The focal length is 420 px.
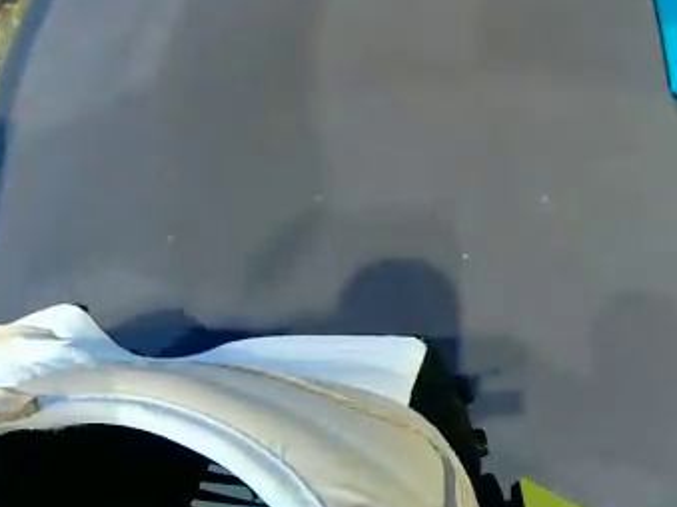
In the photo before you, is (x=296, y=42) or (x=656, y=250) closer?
(x=656, y=250)

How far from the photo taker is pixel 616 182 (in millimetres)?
222

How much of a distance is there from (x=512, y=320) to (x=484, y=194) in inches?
3.04

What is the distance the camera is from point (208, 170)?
0.27 m

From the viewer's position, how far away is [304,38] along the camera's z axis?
261 mm

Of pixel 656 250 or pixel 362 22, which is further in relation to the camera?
pixel 362 22

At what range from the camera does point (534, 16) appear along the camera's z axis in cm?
23.7

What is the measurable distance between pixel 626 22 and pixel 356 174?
22.8cm

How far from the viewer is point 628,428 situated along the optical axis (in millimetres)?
210

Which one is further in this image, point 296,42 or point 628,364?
point 296,42

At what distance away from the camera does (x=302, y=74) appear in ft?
0.85

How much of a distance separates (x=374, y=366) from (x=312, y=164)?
160mm

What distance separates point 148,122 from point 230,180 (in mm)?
90

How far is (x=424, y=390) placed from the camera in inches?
4.44

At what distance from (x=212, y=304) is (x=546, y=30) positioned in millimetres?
280

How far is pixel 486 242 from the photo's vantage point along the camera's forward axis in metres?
0.23

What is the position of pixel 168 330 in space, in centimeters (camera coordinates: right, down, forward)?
(-11.7, 4.4, 26.5)

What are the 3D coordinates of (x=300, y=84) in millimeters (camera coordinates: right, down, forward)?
(-31, -108, 259)

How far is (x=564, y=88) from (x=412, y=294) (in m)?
0.17

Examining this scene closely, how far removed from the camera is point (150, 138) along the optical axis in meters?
0.28

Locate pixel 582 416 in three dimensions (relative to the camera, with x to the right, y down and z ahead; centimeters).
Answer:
(15.0, 10.2, 21.7)
